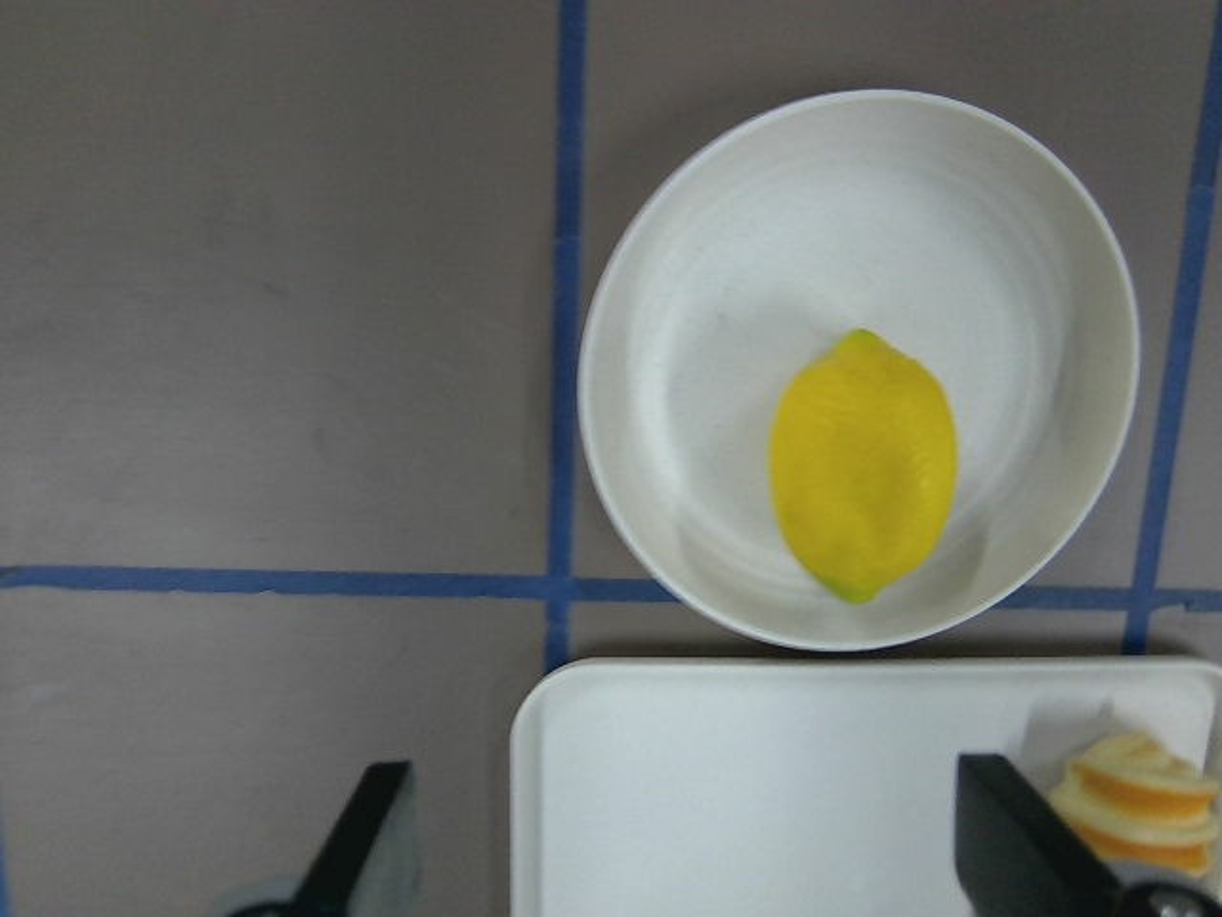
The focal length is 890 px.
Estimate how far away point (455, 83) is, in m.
0.314
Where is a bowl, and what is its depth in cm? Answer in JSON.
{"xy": [898, 214], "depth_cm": 32.4}
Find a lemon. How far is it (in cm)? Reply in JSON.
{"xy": [863, 457], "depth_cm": 28.9}
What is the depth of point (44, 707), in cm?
36.2
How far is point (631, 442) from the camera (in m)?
0.333
